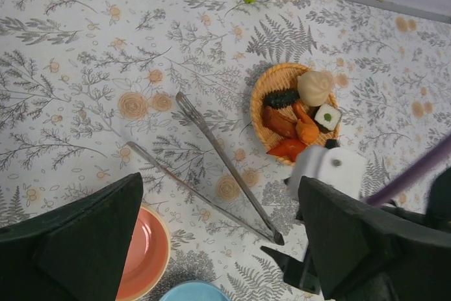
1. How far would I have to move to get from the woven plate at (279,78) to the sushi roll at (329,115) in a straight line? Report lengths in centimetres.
I get 10.6 cm.
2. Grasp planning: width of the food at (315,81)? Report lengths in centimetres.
Probably around 5.5 cm.
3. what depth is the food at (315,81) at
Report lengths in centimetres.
Looks like 45.0 cm.
